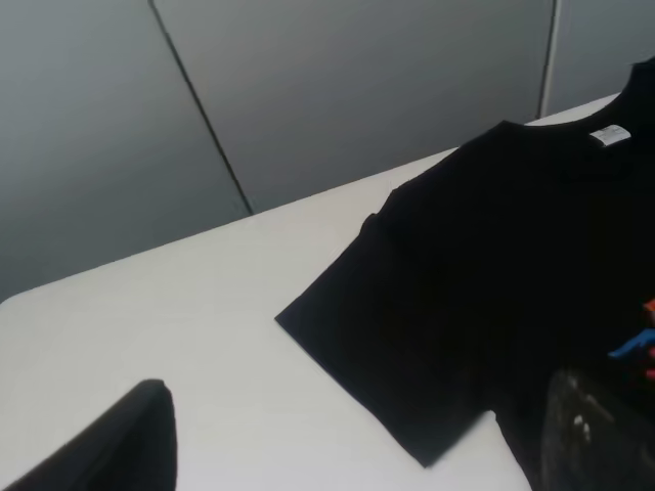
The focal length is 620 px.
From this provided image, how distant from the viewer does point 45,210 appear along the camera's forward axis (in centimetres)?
62.6

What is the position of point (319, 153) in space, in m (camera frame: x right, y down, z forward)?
(-0.007, -0.098, 0.689)

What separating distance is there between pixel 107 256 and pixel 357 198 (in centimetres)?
30.2

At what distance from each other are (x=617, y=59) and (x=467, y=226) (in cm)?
33.5

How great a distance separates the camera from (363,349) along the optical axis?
1.633 feet

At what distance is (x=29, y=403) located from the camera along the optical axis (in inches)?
20.64

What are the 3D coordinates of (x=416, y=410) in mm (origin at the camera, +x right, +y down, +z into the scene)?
(67, 125, 463)

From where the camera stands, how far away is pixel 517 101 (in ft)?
2.390

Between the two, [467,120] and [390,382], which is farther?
[467,120]

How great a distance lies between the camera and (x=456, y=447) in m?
0.446

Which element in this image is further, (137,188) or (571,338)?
(137,188)

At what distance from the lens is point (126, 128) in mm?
581

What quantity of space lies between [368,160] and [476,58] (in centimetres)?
15.9

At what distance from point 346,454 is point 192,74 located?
0.348m

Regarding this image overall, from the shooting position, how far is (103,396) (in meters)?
0.516

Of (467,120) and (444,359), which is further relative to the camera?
(467,120)

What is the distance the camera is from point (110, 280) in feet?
1.922

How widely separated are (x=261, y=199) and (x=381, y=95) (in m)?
0.180

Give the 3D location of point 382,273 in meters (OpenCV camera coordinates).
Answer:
(0.048, 0.027, 0.533)

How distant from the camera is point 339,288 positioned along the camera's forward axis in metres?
0.534

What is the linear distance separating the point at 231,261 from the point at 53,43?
230 mm
